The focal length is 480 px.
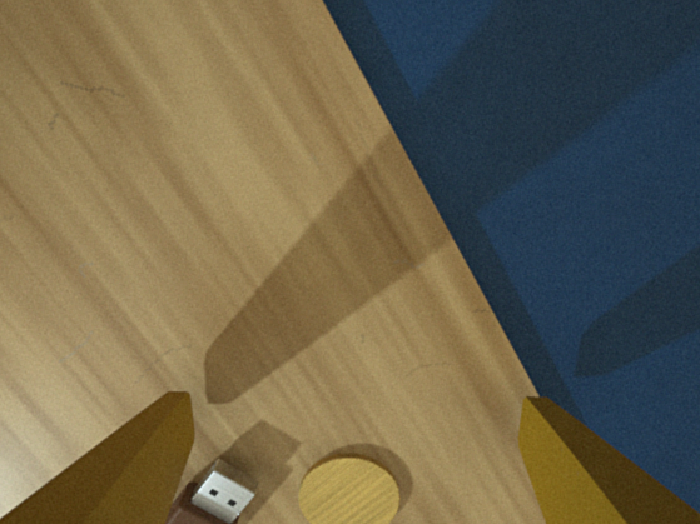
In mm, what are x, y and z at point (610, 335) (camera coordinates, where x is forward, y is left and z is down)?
(114, -61, 17)

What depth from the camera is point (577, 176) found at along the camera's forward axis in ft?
0.337

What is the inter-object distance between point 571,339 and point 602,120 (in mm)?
50

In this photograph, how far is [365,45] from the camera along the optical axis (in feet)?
0.310

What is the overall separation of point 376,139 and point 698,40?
65mm

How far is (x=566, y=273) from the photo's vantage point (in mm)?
110

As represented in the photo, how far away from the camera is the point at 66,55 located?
92 millimetres

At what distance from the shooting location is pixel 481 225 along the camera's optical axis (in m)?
0.106

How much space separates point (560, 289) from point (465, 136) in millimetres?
42

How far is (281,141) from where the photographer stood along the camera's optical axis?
0.097 meters

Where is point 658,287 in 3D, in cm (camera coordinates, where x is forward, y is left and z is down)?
(11.1, -7.0, 0.6)

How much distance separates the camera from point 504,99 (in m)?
0.098

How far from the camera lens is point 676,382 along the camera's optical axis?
11.8 cm

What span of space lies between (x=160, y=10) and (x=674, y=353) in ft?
0.442
